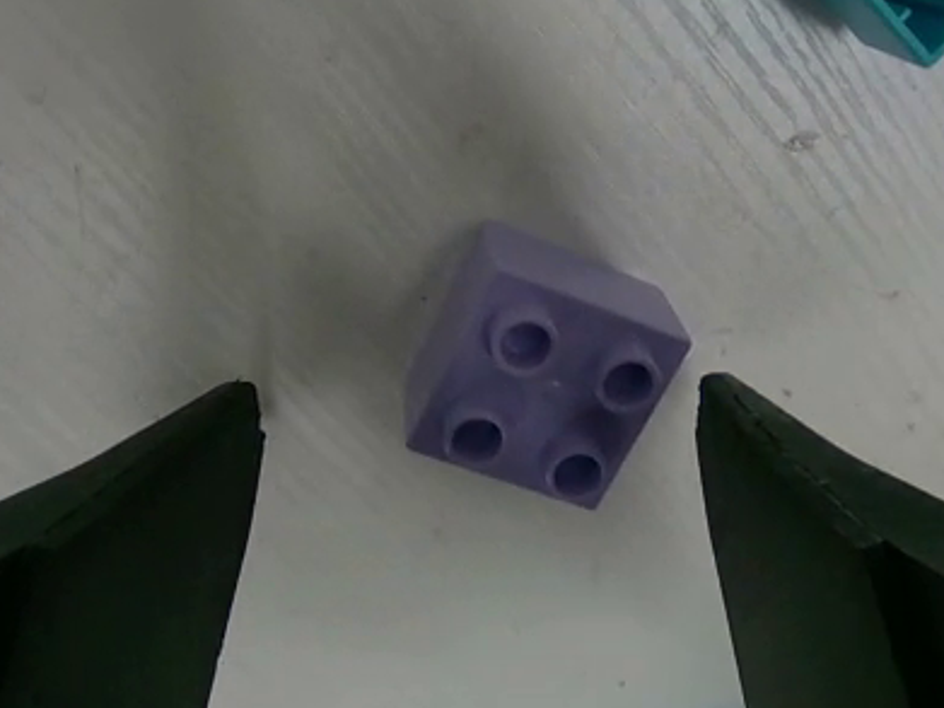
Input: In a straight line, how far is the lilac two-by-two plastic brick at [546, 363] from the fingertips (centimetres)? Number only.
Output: 2.4
